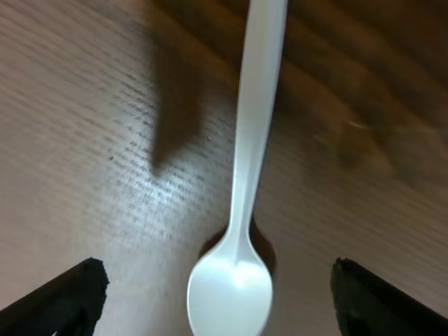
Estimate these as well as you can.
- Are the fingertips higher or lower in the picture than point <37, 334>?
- higher
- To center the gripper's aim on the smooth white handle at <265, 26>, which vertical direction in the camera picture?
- up
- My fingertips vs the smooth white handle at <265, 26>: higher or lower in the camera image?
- lower
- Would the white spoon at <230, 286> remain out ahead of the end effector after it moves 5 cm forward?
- no
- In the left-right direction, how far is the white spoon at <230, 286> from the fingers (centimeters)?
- 0.7 cm right
